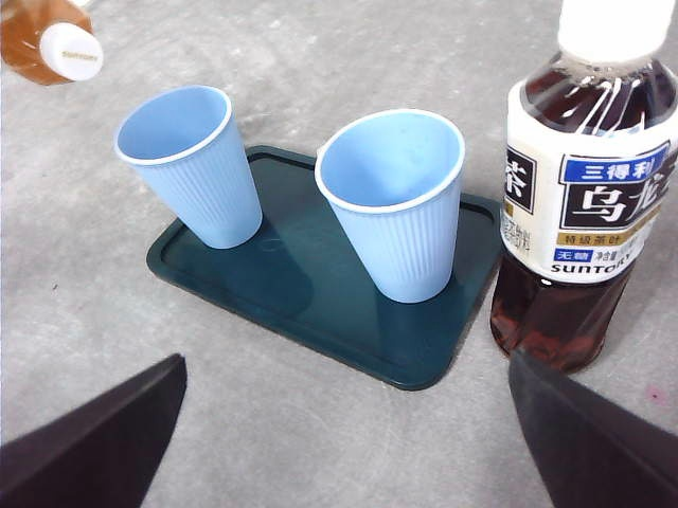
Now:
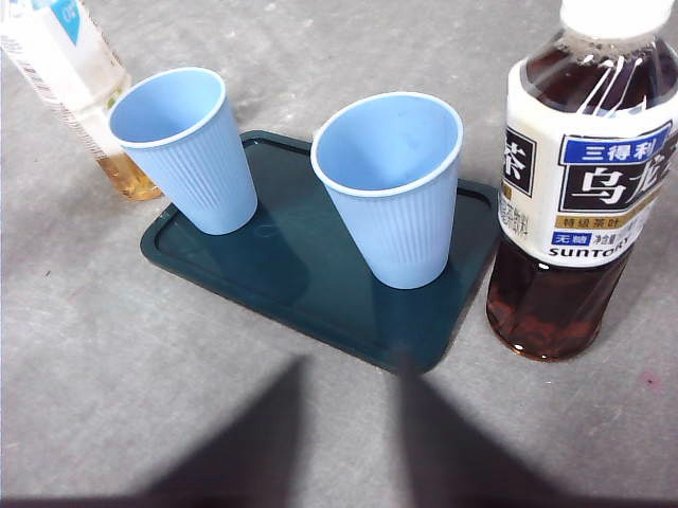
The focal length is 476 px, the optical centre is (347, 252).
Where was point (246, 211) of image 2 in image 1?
[251, 225]
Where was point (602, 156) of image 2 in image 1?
[601, 175]
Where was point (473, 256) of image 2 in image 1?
[476, 270]
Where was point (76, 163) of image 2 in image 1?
[84, 178]
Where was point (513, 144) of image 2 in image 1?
[513, 163]
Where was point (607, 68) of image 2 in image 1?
[605, 89]
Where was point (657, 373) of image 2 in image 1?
[662, 387]
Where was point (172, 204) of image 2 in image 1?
[178, 219]
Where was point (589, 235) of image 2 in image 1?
[591, 252]
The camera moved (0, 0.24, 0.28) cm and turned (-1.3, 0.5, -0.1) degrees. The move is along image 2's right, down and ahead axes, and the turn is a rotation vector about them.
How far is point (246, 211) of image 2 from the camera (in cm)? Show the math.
Same point in image 1: (251, 225)
Lens distortion: small
Without the rotation = (251, 225) rotated by (1.3, -0.5, 0.1) degrees = (247, 214)
Parallax in y = 214 - 211 = 3 px, too small to triangulate
Estimated depth ~ 38.6 cm
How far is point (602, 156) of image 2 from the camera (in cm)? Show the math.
Same point in image 1: (601, 175)
Lens distortion: small
Without the rotation = (601, 175) rotated by (1.3, -0.5, 0.1) degrees = (597, 165)
Parallax in y = 165 - 156 = 9 px, too small to triangulate
Estimated depth ~ 15.8 cm
